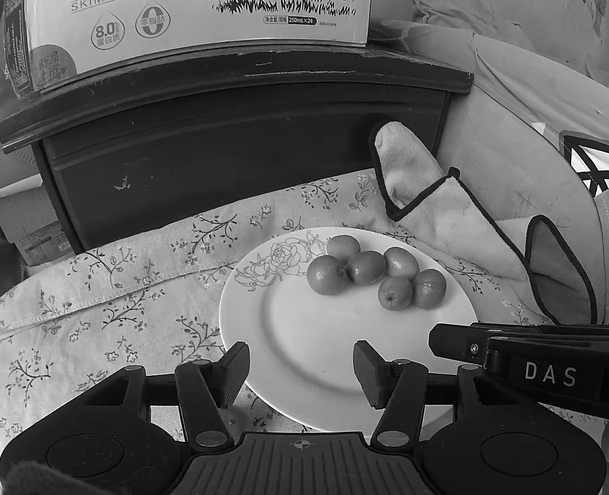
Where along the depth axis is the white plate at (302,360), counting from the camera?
0.199 meters
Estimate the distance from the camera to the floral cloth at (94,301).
0.222 meters
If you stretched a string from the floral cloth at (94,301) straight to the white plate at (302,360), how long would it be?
0.186 meters
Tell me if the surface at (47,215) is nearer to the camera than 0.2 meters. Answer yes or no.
No
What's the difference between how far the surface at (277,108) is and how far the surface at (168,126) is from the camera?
0.034 meters
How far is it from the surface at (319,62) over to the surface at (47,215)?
0.365 meters
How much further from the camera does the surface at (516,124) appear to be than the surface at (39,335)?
0.084 meters
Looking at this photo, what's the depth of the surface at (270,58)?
0.210 meters
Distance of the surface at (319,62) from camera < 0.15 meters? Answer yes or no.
No
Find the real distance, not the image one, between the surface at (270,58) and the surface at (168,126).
0.097 meters
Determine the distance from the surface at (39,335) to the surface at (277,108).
0.295 meters
